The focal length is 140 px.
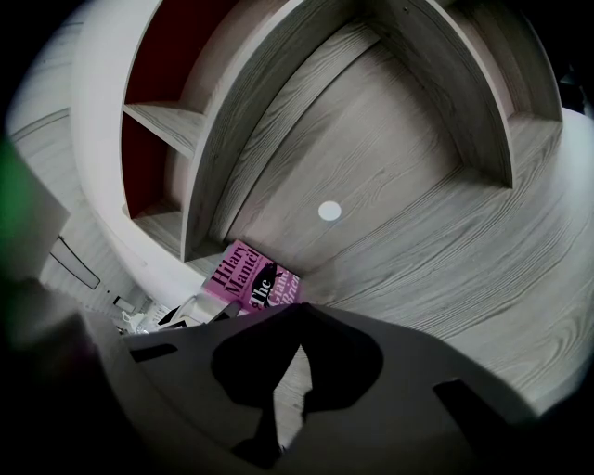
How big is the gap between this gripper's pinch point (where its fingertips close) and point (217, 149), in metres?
0.205

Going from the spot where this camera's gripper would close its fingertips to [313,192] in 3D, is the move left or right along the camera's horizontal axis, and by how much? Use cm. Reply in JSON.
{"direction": "right", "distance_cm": 3.5}

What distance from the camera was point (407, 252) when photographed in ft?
0.686

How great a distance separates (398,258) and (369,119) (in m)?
0.244

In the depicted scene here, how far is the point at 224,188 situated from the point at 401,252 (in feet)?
1.258

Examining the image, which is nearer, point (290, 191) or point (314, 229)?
point (290, 191)

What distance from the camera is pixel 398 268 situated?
0.686 ft

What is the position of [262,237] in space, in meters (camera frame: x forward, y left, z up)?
(0.388, 0.106, -0.009)

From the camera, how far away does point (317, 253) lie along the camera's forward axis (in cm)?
39.0

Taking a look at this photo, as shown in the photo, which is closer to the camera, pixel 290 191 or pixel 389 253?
pixel 389 253

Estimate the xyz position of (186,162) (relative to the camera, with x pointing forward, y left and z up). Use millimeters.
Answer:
(277, 287, 182)

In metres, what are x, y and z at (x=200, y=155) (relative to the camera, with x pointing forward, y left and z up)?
(0.136, 0.120, 0.096)

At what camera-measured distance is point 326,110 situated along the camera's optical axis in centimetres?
18.4

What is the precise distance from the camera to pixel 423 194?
23.3 centimetres

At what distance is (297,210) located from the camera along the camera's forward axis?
1.038ft

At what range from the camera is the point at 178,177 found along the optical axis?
1.000 feet

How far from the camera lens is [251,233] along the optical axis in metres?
0.383

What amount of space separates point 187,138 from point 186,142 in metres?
0.013

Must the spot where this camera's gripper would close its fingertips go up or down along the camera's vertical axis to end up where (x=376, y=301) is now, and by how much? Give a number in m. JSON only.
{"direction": "down", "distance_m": 0.061}

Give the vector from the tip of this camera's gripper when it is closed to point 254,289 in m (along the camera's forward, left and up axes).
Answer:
(0.233, 0.109, -0.089)

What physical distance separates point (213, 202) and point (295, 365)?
1.340 feet

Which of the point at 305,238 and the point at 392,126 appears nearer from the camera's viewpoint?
the point at 392,126

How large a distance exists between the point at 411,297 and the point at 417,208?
17.6cm

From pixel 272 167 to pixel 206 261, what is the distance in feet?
1.032

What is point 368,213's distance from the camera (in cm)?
29.1
